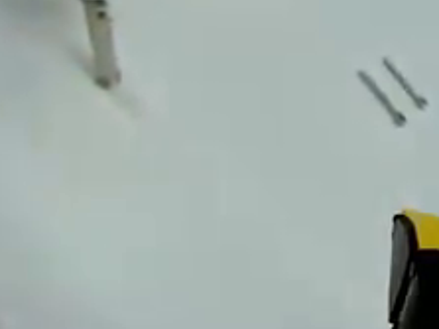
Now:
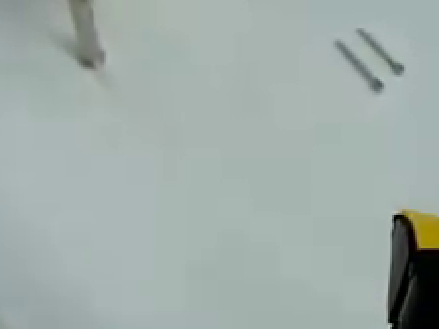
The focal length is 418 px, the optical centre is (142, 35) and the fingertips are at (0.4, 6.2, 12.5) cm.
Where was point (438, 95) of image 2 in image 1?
out of view
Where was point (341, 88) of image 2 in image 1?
[362, 119]
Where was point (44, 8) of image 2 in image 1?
[60, 24]
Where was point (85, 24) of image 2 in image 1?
[103, 43]
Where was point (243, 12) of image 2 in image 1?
[265, 35]
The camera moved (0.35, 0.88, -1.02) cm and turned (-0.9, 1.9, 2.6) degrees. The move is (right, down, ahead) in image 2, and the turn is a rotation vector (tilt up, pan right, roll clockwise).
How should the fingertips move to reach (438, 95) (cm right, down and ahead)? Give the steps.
Same point in image 1: out of view, so can't triangulate
Depth by eye ≈ 23.3 cm
Right of the camera ≈ 20.3 cm
Down from the camera ≈ 4.2 cm
Offset = (right, down, depth) - fingertips = (20.3, 4.2, 23.3) - (0.4, 6.2, 12.5) = (19.9, -2.0, 10.8) cm
Between the fingers? no
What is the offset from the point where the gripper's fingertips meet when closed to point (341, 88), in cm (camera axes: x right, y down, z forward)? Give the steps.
Same point in image 1: (362, 119)
Lens distortion: too large to triangulate
Depth by eye ≈ 25.0 cm
Right of the camera ≈ 13.0 cm
Down from the camera ≈ 3.5 cm
Offset = (right, down, depth) - fingertips = (13.0, 3.5, 25.0) - (0.4, 6.2, 12.5) = (12.6, -2.7, 12.5) cm
Between the fingers? no
